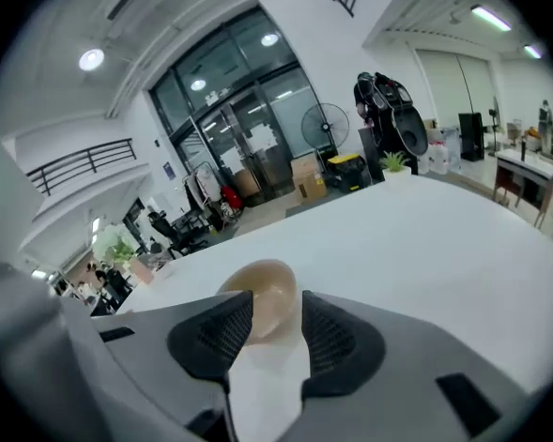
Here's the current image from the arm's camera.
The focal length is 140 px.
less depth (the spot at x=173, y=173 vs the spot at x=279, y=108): the spot at x=279, y=108
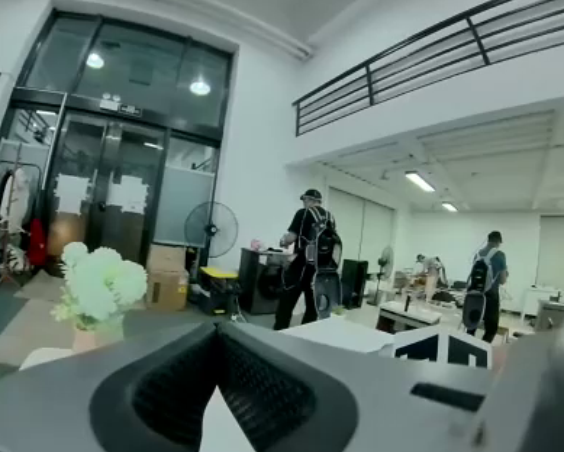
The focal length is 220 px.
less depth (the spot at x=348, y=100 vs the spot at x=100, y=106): the spot at x=100, y=106
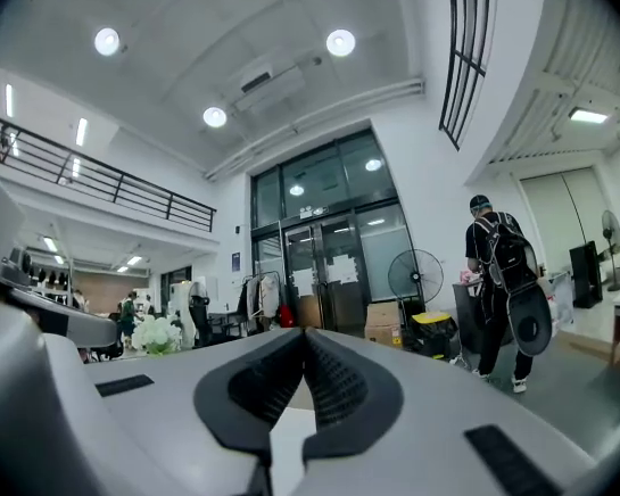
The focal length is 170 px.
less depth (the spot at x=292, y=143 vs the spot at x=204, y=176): the spot at x=292, y=143
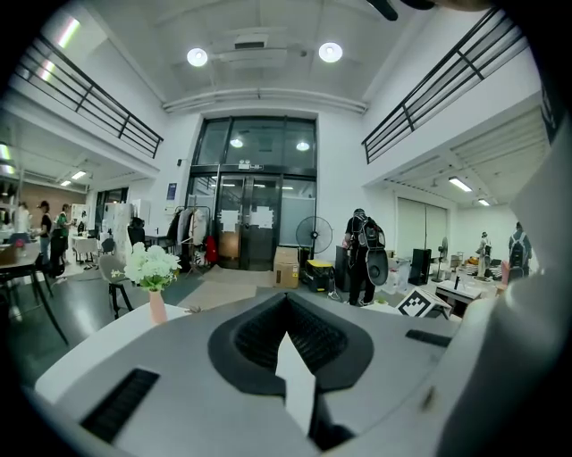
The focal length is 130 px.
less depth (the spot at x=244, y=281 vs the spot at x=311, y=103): the spot at x=244, y=281
